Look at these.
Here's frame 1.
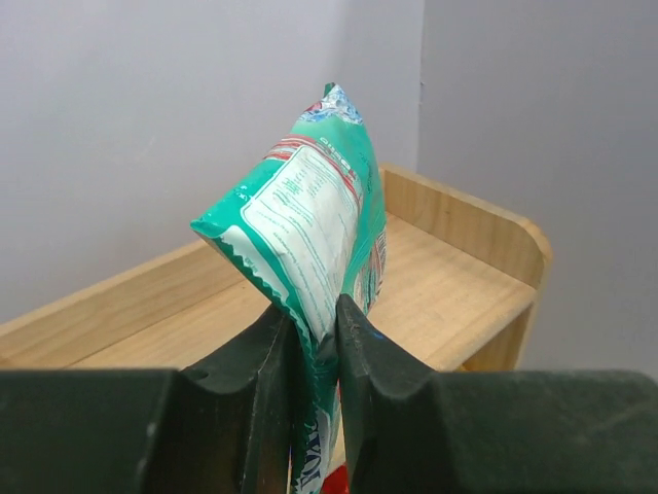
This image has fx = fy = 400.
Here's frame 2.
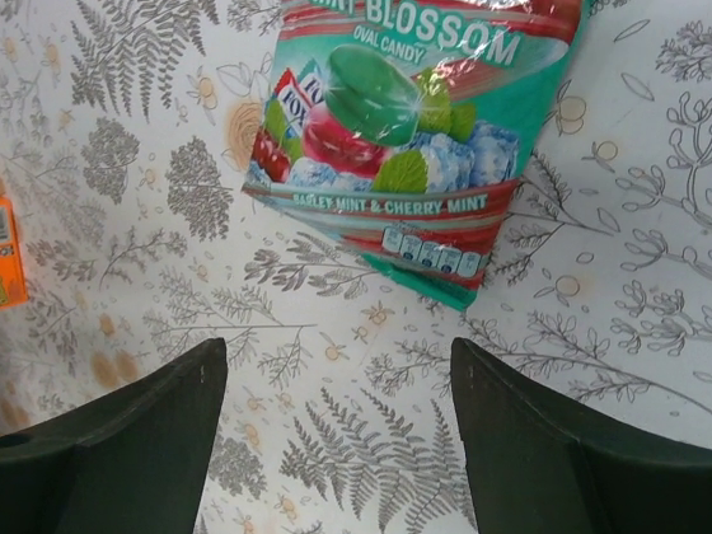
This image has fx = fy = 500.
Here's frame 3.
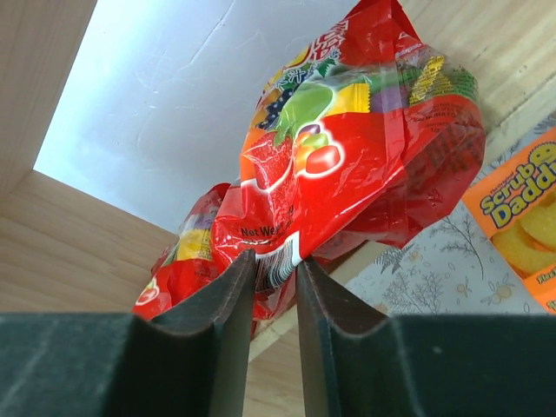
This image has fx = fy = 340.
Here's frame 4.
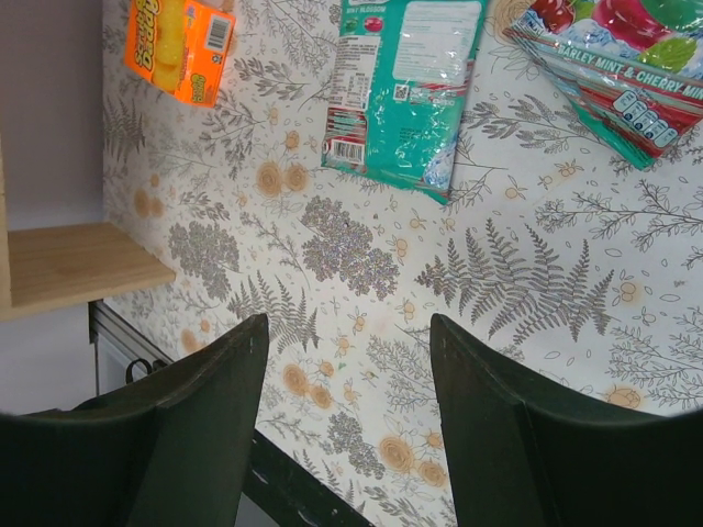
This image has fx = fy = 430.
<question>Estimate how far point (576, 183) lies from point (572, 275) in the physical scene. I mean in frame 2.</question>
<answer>37 mm</answer>
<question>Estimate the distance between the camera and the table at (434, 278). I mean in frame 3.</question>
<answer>387 mm</answer>
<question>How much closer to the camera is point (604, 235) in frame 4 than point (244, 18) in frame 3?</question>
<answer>107 mm</answer>
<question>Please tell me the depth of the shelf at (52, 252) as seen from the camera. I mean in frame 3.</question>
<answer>310 mm</answer>
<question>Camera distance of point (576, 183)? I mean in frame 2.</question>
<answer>196 mm</answer>
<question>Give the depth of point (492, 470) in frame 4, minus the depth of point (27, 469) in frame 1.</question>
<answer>53 mm</answer>
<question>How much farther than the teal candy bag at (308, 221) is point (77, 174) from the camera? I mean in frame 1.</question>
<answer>207 mm</answer>
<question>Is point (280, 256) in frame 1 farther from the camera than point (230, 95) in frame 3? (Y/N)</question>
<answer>N</answer>
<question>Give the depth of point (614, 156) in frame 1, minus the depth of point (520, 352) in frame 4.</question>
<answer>84 mm</answer>
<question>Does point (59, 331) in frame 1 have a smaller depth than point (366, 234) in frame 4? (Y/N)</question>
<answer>Y</answer>
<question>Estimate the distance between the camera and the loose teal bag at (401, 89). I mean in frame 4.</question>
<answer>344 mm</answer>
